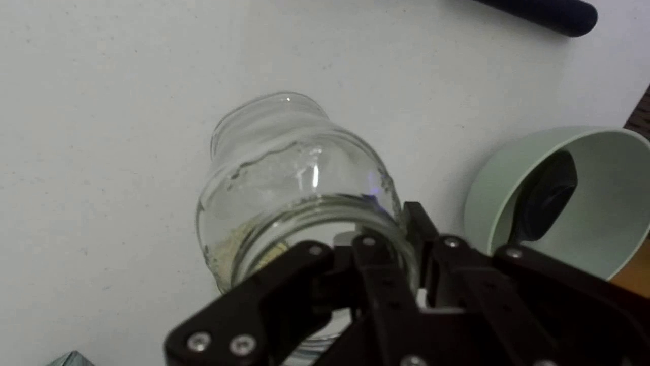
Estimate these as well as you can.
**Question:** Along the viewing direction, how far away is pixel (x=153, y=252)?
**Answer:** Somewhere near 27.2 centimeters.

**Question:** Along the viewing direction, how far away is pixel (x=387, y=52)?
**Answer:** Somewhere near 26.3 centimeters.

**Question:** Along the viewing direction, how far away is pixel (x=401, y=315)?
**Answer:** Somewhere near 8.5 centimeters.

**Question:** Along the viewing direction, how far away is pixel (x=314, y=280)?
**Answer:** Somewhere near 11.3 centimeters.

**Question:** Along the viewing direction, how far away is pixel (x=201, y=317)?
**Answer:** Somewhere near 8.9 centimeters.

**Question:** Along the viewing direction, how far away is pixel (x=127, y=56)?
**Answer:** Somewhere near 22.4 centimeters.

